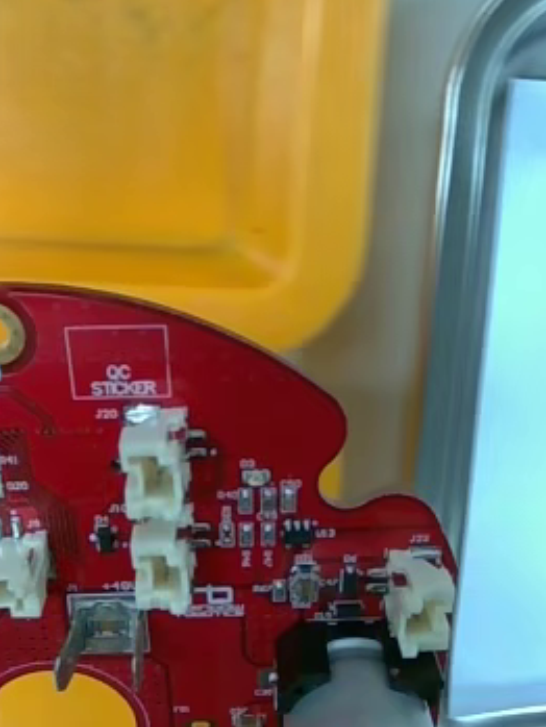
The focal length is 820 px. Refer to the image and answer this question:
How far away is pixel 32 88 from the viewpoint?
0.224 m

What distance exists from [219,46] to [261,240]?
0.242ft

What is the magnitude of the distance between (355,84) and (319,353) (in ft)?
0.318

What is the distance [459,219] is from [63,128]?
11.1 centimetres

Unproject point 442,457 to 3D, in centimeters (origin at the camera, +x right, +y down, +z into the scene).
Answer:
(5.4, 3.0, 26.2)

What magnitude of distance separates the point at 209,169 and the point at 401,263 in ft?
0.209

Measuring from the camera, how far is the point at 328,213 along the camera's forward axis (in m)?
0.178

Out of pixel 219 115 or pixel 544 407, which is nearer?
pixel 219 115

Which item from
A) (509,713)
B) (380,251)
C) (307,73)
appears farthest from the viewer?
(509,713)

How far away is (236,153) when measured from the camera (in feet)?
0.776

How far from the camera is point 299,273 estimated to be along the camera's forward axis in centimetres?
17.9

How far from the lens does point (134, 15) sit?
226 mm

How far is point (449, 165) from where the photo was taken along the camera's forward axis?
22.4 centimetres

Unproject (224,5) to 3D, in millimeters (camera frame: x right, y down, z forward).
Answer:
(-13, -95, 229)

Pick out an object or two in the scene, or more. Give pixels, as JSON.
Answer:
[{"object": "round red circuit board", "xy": [40, 503]}]

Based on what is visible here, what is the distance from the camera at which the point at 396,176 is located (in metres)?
0.249

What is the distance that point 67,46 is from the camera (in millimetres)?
224

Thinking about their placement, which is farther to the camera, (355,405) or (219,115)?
(355,405)
